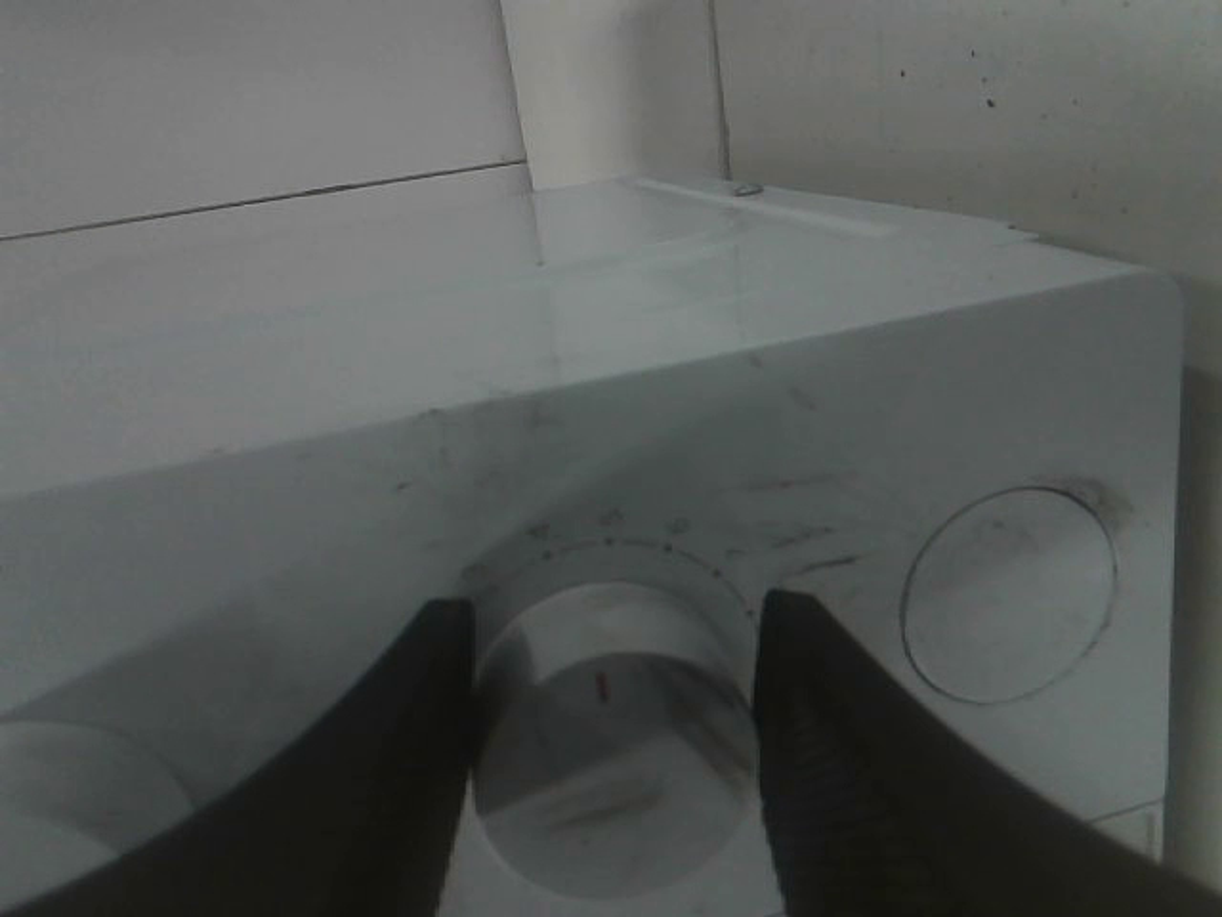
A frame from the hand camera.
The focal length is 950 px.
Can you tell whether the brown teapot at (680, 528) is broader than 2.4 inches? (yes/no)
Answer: Brown teapot not visible
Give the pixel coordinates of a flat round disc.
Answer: (1011, 595)
